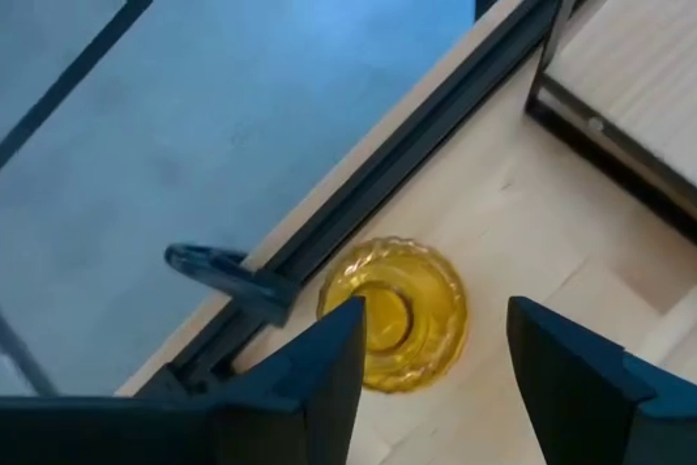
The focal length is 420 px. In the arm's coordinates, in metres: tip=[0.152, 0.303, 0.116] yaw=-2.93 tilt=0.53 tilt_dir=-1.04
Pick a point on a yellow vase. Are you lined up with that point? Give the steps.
Yellow vase: at (394, 272)
Going straight down, the gripper lands at: (447, 311)
Gap right in the picture ≈ -0.017 m
Gap up in the picture ≈ 0.013 m
Picture right, in the arm's axes = (cos(yaw), sin(yaw)) = (cos(-2.93), sin(-2.93)) = (-0.978, -0.210)
Picture up, in the arm's axes = (-sin(yaw), cos(yaw)) = (0.210, -0.978)
Move = gap right × picture right + gap up × picture up = -0.017 × (-0.978, -0.210) + 0.013 × (0.210, -0.978) = (0.019, -0.009) m
Target = tip + move = (0.152, 0.303) + (0.019, -0.009) = (0.171, 0.294) m
Distance to move = √(0.019² + (-0.009)²) = 0.021 m
Lined up (within 0.02 m)? 0.021 ≥ 0.02, so no
